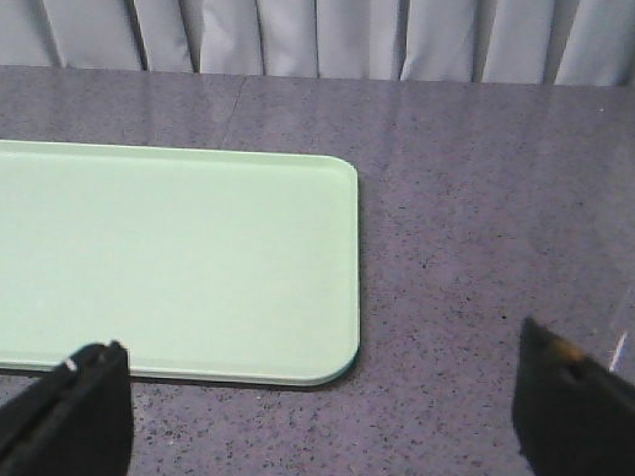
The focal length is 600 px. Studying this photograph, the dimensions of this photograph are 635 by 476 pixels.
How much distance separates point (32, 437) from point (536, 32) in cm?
72.7

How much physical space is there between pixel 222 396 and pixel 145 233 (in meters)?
0.171

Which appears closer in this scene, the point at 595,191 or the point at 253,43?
the point at 595,191

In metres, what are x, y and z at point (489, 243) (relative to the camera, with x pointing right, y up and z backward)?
(0.137, -0.004, -0.485)

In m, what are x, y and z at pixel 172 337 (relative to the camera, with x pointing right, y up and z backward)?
(-0.094, -0.065, -0.393)

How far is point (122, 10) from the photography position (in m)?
0.712

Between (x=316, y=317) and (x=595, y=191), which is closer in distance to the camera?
(x=316, y=317)

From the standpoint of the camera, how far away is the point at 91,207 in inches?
19.78

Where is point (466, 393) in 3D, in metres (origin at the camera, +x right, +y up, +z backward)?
(0.089, -0.093, -0.369)

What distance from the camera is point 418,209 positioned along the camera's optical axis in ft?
1.713

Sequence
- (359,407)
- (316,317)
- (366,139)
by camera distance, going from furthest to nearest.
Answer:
(366,139), (316,317), (359,407)

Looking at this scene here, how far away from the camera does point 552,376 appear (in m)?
0.100

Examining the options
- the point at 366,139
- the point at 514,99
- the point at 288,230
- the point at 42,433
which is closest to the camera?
the point at 42,433

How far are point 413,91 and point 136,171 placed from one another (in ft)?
1.129

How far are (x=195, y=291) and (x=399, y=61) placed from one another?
1.437 ft

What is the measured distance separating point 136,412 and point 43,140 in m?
0.358

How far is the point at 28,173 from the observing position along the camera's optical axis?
1.776 ft

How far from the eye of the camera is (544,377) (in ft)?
0.337

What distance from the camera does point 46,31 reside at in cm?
73.7

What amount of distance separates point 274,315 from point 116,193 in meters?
0.203

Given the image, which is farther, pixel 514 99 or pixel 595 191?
pixel 514 99

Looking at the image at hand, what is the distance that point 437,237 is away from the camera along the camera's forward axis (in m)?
0.491

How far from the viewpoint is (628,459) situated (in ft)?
0.263
